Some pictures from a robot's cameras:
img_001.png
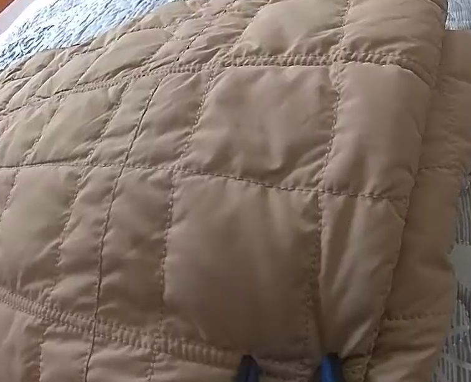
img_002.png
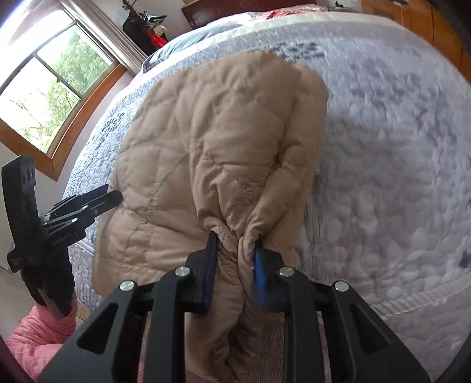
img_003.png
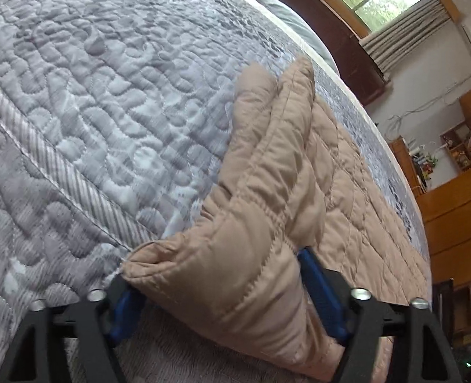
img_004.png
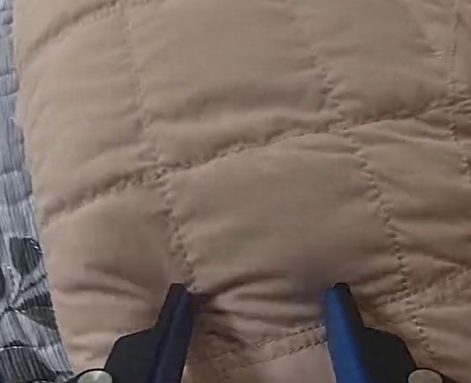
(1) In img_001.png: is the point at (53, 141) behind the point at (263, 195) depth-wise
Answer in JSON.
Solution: {"value": true}
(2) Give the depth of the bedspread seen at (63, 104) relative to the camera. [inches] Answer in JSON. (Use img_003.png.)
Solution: {"value_in": 4.1}
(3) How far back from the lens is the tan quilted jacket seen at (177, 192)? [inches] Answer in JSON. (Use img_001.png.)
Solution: {"value_in": 5.2}
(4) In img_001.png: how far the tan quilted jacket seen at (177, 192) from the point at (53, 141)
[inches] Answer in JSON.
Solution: {"value_in": 3.7}
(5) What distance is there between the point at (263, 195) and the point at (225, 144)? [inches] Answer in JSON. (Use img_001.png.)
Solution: {"value_in": 1.0}
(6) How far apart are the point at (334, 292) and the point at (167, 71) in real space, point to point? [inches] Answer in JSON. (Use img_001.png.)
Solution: {"value_in": 5.1}
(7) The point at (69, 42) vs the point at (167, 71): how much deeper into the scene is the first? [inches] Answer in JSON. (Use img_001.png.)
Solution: {"value_in": 9.5}
